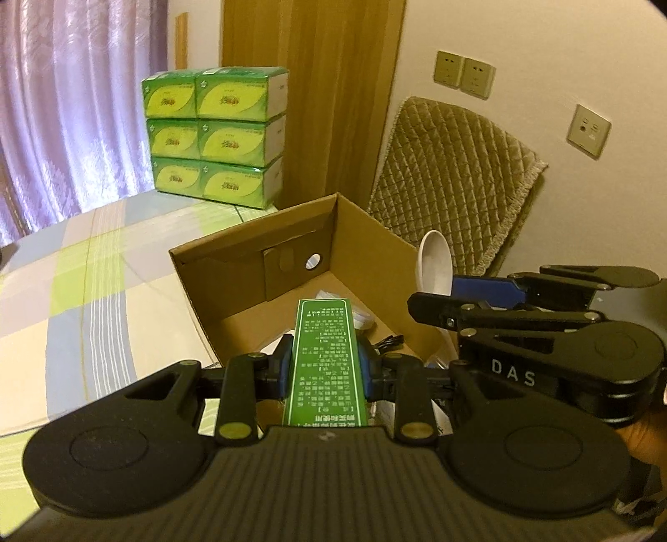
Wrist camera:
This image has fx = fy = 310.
<question>please estimate depth for the surface at column 254, row 10</question>
<answer>0.455 meters.</answer>
<question>Is the surface at column 269, row 393 or is the surface at column 310, row 115 the farther one from the camera?</question>
<answer>The surface at column 310, row 115.</answer>
<question>Need the farther of the surface at column 314, row 131 and the surface at column 65, row 197 from the camera.</question>
<answer>The surface at column 65, row 197.</answer>
<question>The surface at column 296, row 129 or the surface at column 233, row 303: which one is nearer the camera?</question>
<answer>The surface at column 233, row 303.</answer>
<question>What is the true 3D distance from the surface at column 254, row 10 to the surface at column 65, row 197?</question>
<answer>1.245 meters.</answer>
<question>how far apart the surface at column 269, row 393 and the surface at column 314, row 131</question>
<answer>0.748 meters.</answer>
<question>Calculate the distance from the surface at column 296, row 129 to the surface at column 233, row 303.</question>
<answer>0.511 meters.</answer>
